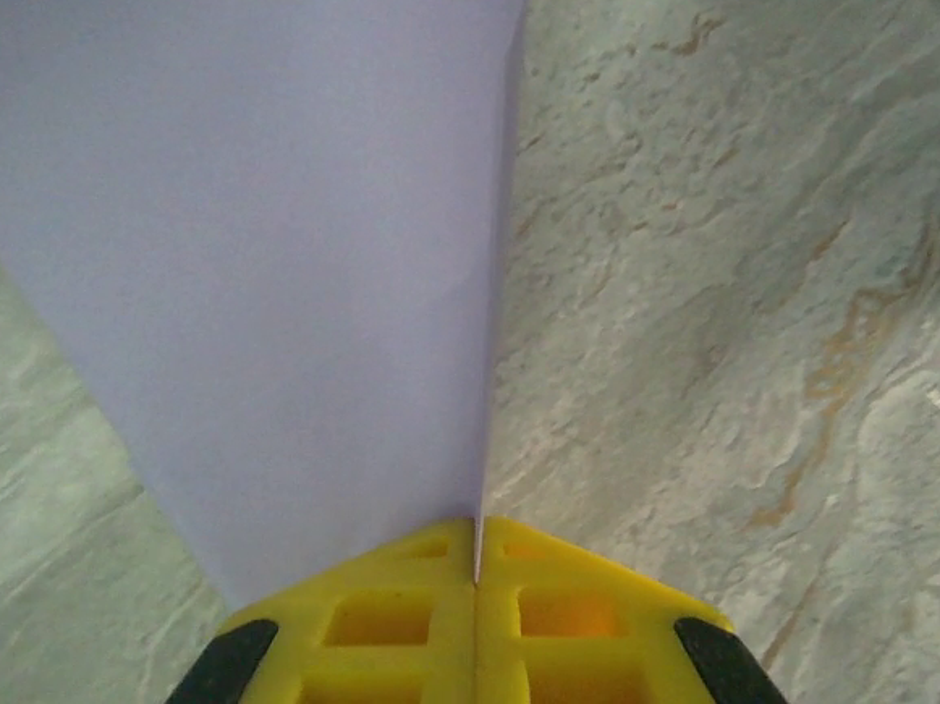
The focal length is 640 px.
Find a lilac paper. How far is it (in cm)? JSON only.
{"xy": [225, 144], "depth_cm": 9.0}
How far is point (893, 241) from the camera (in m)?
0.128
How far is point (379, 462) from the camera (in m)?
0.096
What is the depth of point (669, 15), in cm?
11.3
